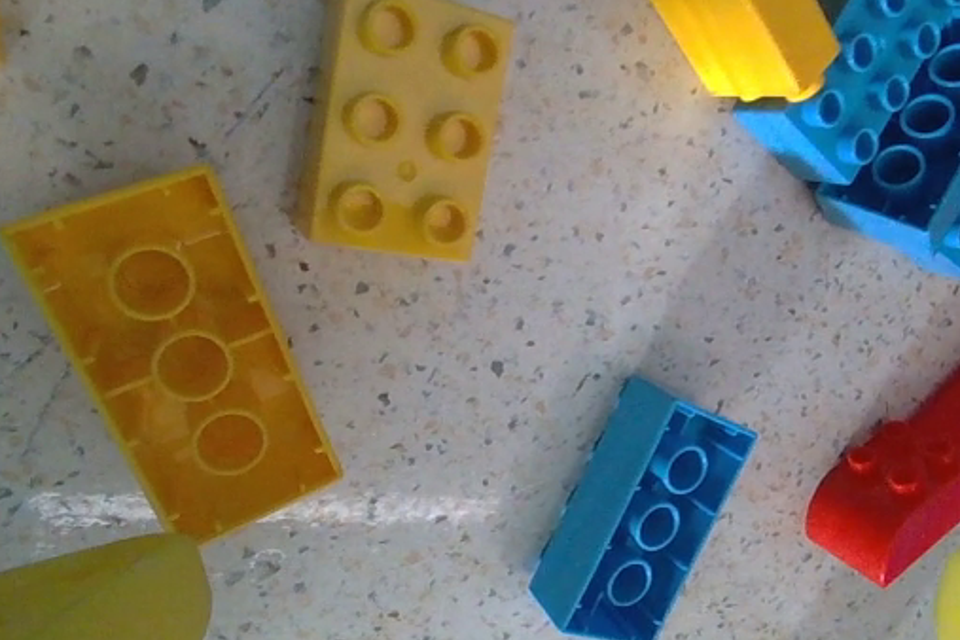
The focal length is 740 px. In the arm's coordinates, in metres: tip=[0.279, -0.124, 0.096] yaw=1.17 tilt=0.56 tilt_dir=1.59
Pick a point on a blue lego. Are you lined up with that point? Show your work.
Blue lego: at (665, 462)
Spot straight below the gripper: (383, 378)
Error right in the picture ≈ 0.063 m
Error up in the picture ≈ -0.026 m
Picture right, in the arm's axes = (cos(yaw), sin(yaw)) = (cos(1.17), sin(1.17)) = (0.390, 0.921)
Picture up, in the arm's axes = (-sin(yaw), cos(yaw)) = (-0.921, 0.390)
Move = error right · picture right + error up · picture up = 0.063 · (0.390, 0.921) + (-0.026) · (-0.921, 0.390) = (0.049, 0.048) m
Goal = tip + move = (0.279, -0.124) + (0.049, 0.048) = (0.328, -0.076) m
Length of the move = √(0.049² + 0.048²) = 0.069 m
Lined up (within 0.02 m)? 0.069 ≥ 0.02, so no
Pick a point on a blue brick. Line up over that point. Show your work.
Blue brick: at (940, 195)
Spot straight below the gripper: (383, 378)
Error right in the picture ≈ 0.140 m
Error up in the picture ≈ 0.036 m
Picture right, in the arm's axes = (cos(yaw), sin(yaw)) = (cos(1.17), sin(1.17)) = (0.390, 0.921)
Picture up, in the arm's axes = (-sin(yaw), cos(yaw)) = (-0.921, 0.390)
Move = error right · picture right + error up · picture up = 0.140 · (0.390, 0.921) + 0.036 · (-0.921, 0.390) = (0.021, 0.143) m
Goal = tip + move = (0.279, -0.124) + (0.021, 0.143) = (0.300, 0.019) m
Length of the move = √(0.021² + 0.143²) = 0.145 m
Lined up before the move (within 0.02 m)? 0.145 ≥ 0.02, so no
